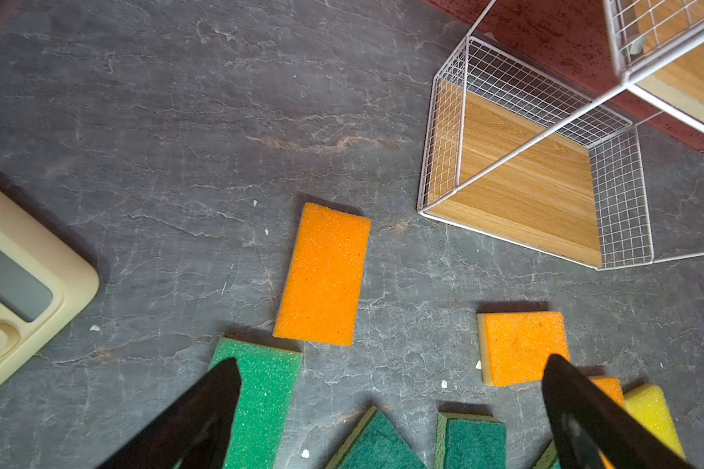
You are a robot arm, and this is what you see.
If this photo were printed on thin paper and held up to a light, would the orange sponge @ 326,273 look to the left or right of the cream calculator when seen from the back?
left
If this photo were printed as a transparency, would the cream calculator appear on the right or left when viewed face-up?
left
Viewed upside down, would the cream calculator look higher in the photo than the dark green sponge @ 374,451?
no
